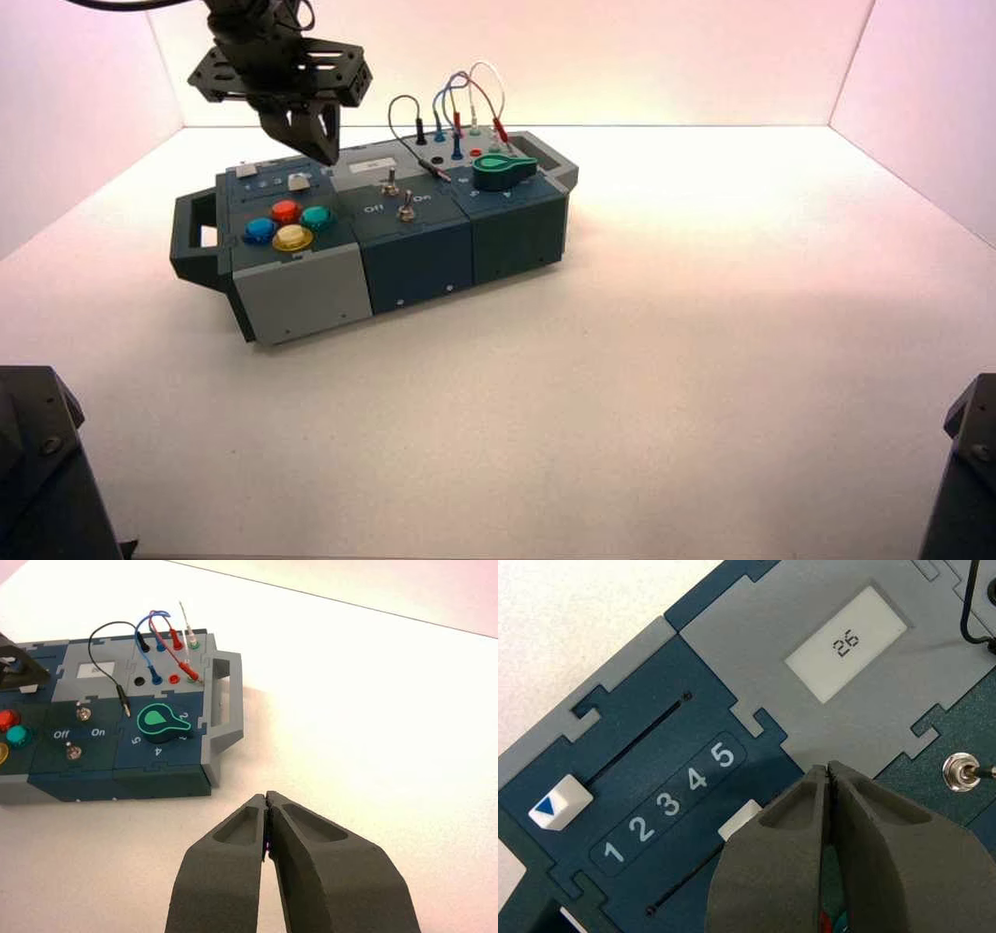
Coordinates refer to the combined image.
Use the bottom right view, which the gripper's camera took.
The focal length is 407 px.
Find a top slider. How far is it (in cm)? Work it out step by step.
Pixel: (560, 801)
Edges: (547, 792), (573, 818)
Span in pixels = sqrt((573 - 547)**2 + (818 - 792)**2) = 37 px
Real span ~ 1.4 cm
Distance from the camera = focal length * real span / span in pixels = 407 * 1.4 / 37 = 15.4 cm
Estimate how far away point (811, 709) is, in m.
0.17
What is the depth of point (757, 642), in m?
0.17
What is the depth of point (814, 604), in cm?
17.0
